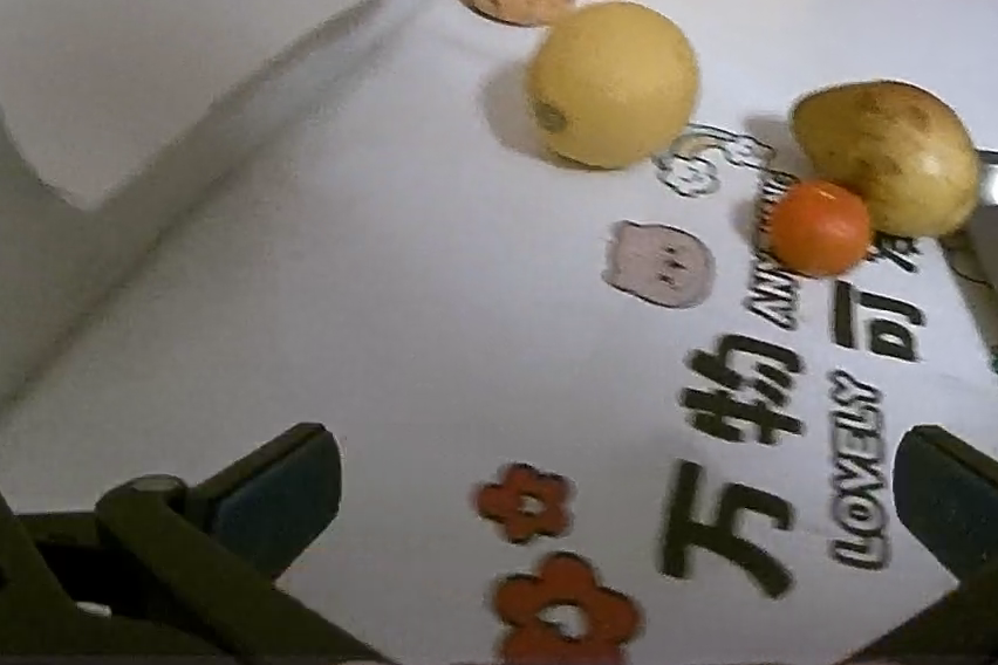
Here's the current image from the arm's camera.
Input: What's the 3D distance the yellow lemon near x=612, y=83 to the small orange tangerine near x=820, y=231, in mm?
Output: 78mm or so.
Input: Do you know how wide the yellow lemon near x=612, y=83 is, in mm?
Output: Maybe 56mm.
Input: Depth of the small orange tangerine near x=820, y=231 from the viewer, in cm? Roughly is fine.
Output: Looks like 26cm.
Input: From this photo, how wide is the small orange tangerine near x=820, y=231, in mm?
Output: Approximately 32mm.
